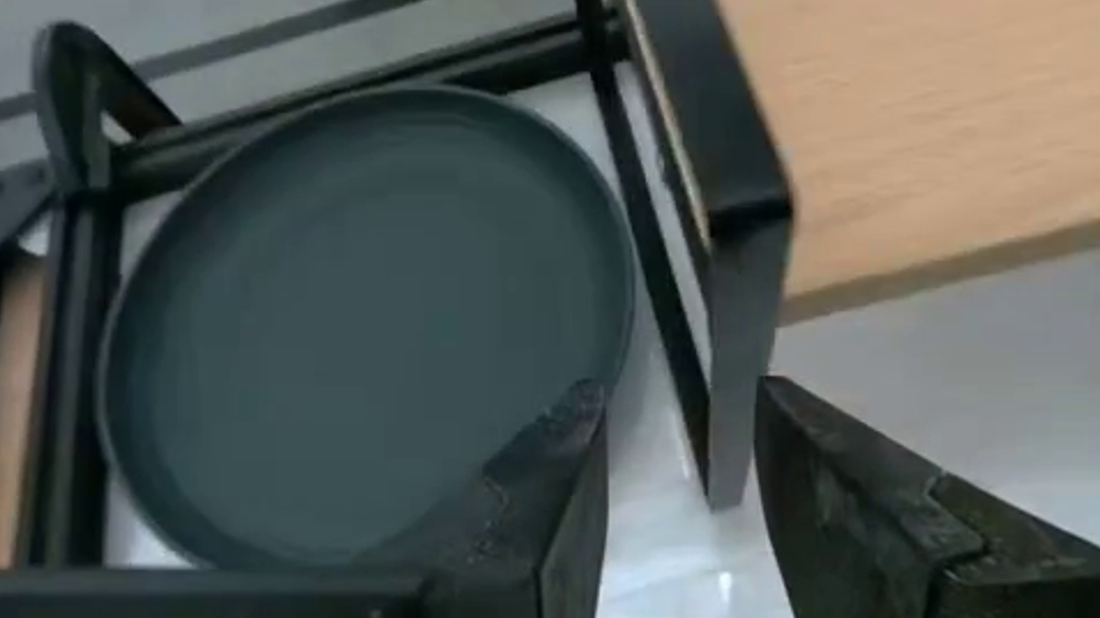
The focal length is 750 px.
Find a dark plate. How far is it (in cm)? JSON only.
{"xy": [374, 296], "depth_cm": 29.5}
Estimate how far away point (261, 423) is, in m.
0.27
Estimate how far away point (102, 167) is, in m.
0.35
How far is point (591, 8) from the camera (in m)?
0.35
